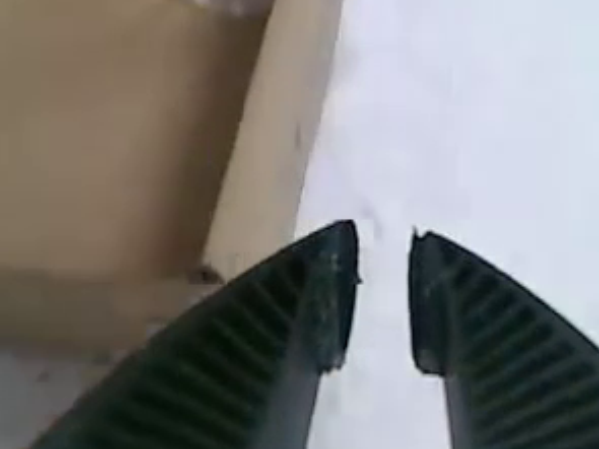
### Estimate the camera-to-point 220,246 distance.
~16.7 centimetres

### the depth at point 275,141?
~19.4 centimetres

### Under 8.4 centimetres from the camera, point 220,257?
no

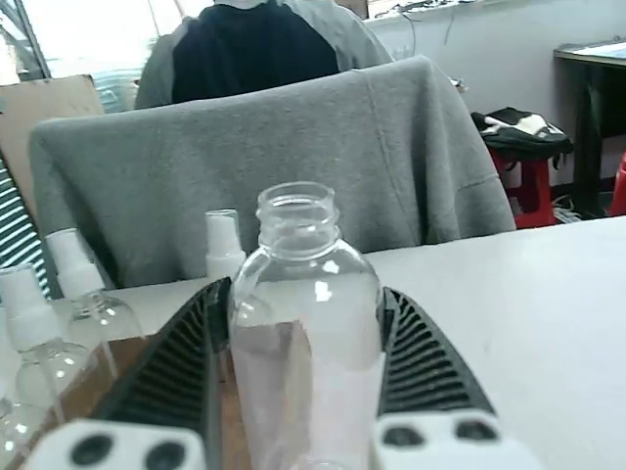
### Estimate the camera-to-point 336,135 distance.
~46.7 centimetres

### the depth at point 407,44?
~210.0 centimetres

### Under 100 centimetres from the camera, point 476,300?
yes

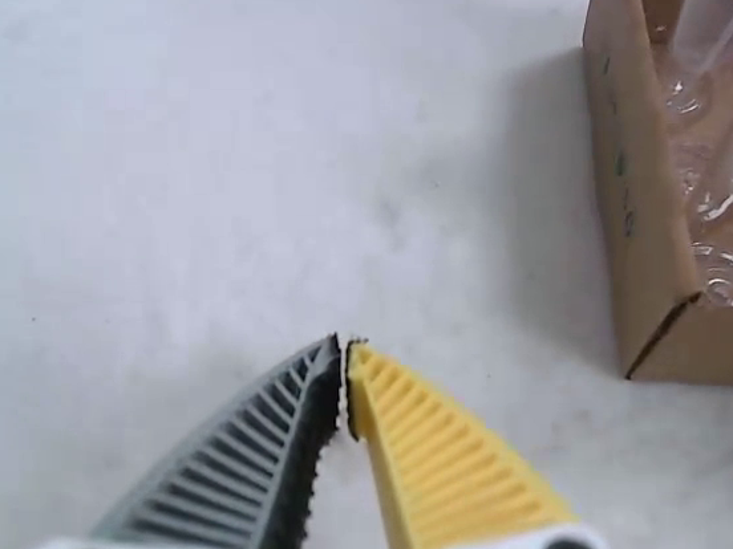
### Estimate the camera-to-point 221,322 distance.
~20.4 centimetres

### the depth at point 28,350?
~20.8 centimetres

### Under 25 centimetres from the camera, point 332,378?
yes

